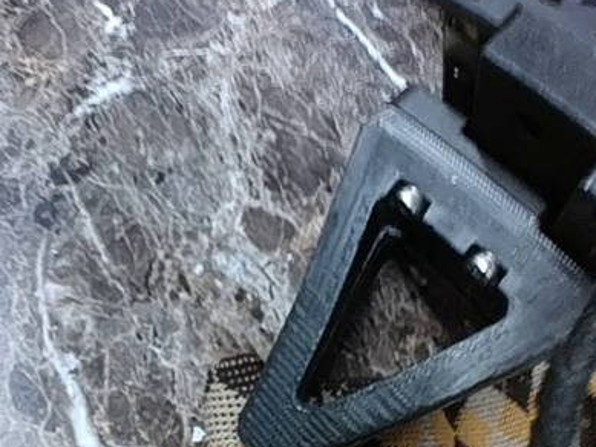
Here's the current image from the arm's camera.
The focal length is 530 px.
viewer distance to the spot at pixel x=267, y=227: 16.3 cm
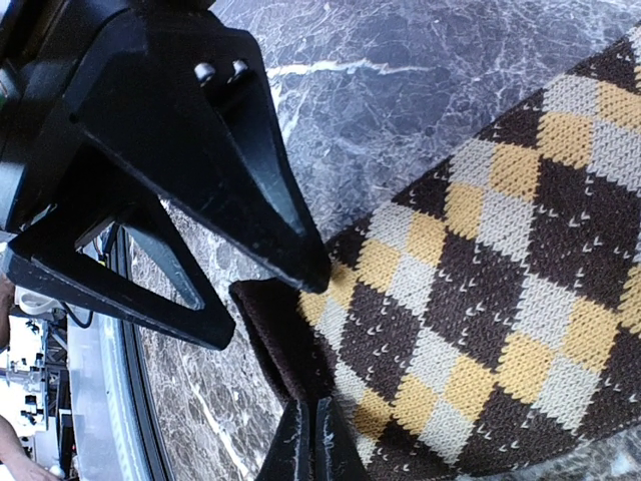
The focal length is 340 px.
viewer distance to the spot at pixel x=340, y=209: 11.4 cm
